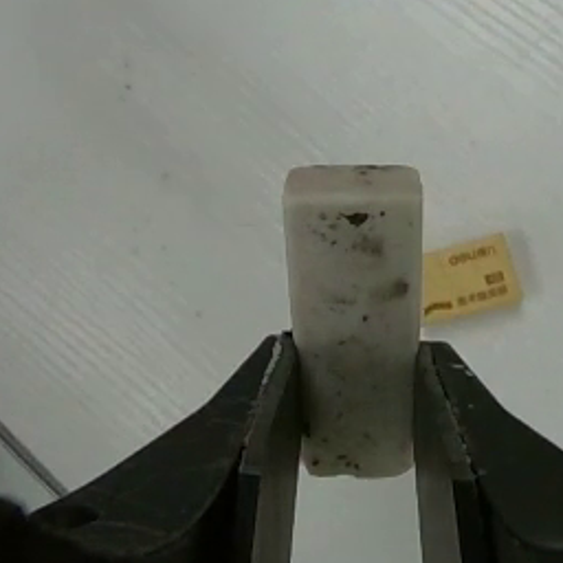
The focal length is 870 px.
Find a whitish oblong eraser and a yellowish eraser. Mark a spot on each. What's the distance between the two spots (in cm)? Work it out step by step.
Whitish oblong eraser: pixel (350, 216), depth ≈ 12.6 cm
Yellowish eraser: pixel (467, 278), depth ≈ 26.6 cm
Gap in the image plane ≈ 3.8 cm
Depth gap = 26.6 - 12.6 = 14.0 cm
Distance = √(gap in the image plane² + depth gap²) = √(3.8² + 14.0²) = 14.5 cm
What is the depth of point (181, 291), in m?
0.295
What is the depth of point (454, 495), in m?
0.085
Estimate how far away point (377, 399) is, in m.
0.140
